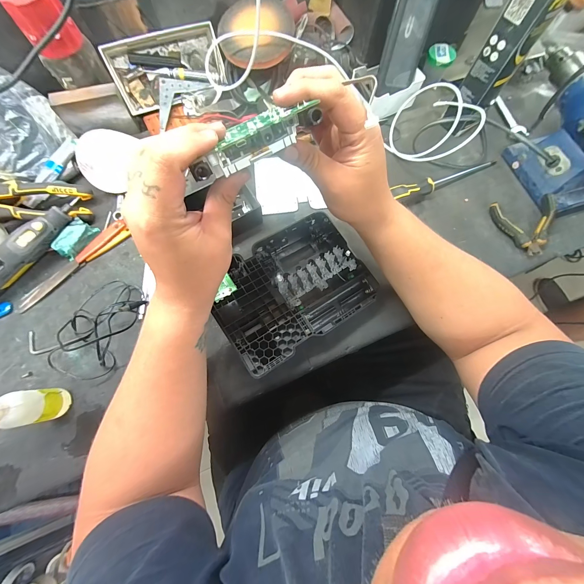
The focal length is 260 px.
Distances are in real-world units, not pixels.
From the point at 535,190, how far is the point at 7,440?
84.7 centimetres

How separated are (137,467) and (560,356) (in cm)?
42.9

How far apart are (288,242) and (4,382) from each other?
1.403 feet

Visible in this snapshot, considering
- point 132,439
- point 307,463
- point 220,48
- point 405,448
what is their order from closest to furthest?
1. point 132,439
2. point 405,448
3. point 307,463
4. point 220,48

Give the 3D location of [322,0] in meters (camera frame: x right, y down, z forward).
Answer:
(0.053, -0.505, 0.450)

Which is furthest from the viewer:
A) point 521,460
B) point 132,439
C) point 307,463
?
point 307,463

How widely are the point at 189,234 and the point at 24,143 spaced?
1.487 ft

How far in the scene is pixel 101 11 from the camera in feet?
1.26

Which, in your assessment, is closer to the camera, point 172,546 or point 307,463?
point 172,546

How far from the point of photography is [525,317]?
12.25 inches

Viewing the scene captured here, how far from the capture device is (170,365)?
239 millimetres

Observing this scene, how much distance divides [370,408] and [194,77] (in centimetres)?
63.3

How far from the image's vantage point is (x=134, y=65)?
447 mm

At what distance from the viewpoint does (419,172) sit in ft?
1.50

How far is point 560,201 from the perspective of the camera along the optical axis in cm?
42.4

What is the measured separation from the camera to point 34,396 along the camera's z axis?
29.0 cm

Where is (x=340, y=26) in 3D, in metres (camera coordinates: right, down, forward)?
(0.083, -0.458, 0.447)

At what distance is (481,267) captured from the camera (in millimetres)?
307

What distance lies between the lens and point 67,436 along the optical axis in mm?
326

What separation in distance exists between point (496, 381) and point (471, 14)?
636 mm

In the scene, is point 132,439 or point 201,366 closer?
point 132,439

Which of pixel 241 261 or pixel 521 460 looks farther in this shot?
pixel 241 261

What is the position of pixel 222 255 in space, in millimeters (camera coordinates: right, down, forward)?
(-60, -32, 225)
